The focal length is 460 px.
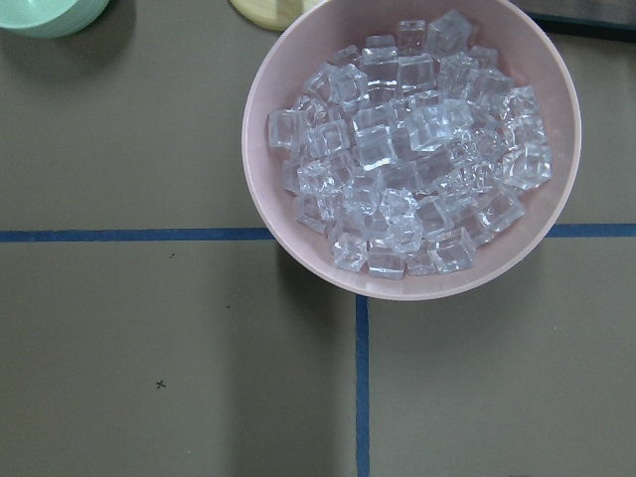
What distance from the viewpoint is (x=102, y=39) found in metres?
0.42

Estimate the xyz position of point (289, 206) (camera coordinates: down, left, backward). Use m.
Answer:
(-0.022, 0.021, -0.329)

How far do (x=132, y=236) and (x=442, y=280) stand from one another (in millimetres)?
263

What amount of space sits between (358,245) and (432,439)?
167mm

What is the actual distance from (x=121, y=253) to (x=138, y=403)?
0.13m

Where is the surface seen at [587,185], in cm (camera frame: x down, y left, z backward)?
(-4.0, -20.9, -35.7)

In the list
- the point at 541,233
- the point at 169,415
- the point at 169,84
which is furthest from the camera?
the point at 169,84

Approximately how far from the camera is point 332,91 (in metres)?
0.33

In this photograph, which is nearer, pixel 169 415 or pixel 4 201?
pixel 169 415

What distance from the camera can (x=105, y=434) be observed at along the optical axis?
384 millimetres

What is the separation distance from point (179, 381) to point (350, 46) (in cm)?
29.6

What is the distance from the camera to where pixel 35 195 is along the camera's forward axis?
41.1cm

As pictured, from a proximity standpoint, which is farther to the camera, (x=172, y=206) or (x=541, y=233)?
(x=172, y=206)

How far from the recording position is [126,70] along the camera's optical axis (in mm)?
411

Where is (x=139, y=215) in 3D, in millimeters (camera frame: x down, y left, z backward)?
(-19, 155, -398)

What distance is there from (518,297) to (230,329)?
0.23 meters

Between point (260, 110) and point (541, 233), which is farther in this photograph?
point (260, 110)

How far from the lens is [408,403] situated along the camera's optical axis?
0.36m

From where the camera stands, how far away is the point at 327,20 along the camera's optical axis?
1.002 ft

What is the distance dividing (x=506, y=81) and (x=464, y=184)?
2.82 inches

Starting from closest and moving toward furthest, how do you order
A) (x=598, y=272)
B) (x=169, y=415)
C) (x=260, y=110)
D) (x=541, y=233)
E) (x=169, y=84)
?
(x=541, y=233) → (x=260, y=110) → (x=598, y=272) → (x=169, y=415) → (x=169, y=84)

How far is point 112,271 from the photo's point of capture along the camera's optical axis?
0.40m

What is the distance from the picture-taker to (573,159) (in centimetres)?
27.1
